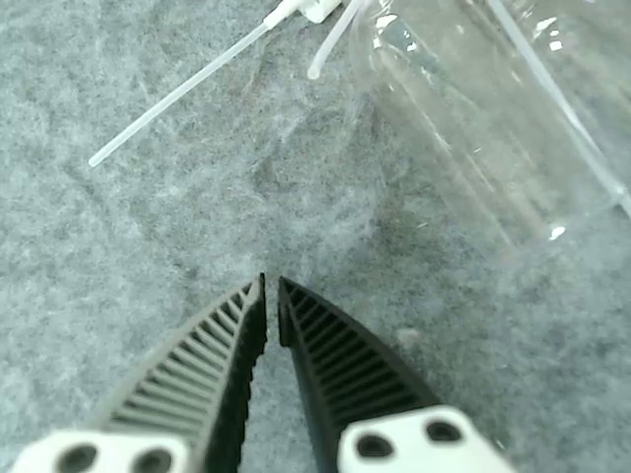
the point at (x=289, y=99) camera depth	15.6 cm
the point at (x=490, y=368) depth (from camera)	13.4 cm
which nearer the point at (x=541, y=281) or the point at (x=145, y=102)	the point at (x=541, y=281)
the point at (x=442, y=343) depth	13.6 cm
